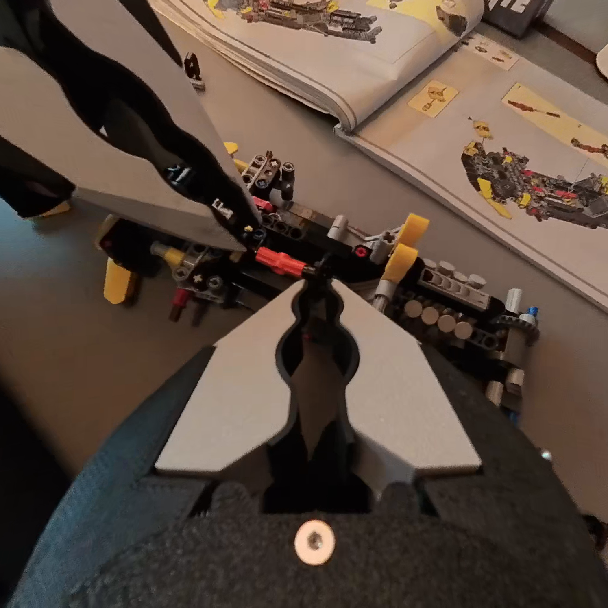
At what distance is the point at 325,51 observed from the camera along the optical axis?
25.8cm

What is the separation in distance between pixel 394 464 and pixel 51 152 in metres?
0.133

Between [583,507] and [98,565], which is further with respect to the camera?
[583,507]

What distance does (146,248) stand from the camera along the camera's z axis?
17.4 centimetres

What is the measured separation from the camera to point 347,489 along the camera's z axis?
0.478 feet

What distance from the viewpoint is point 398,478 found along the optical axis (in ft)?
0.203

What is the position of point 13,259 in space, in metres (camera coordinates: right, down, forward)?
(-0.152, -0.023, 0.184)

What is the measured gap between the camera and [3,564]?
115 mm

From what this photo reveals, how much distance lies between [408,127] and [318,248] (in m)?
0.147

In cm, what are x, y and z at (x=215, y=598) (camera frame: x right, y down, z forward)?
(-1.2, 4.0, 4.3)

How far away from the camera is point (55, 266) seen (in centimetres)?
18.4

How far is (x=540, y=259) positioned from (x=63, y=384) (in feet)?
0.905

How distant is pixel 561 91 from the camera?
0.274 m

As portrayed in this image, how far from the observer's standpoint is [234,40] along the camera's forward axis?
0.265m

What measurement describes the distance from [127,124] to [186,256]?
59mm

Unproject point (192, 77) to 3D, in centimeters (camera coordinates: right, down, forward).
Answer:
(-7.8, -16.3, 24.8)

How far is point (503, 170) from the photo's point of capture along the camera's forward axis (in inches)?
9.13

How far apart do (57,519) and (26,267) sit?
0.171 m

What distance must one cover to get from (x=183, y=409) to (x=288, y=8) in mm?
346
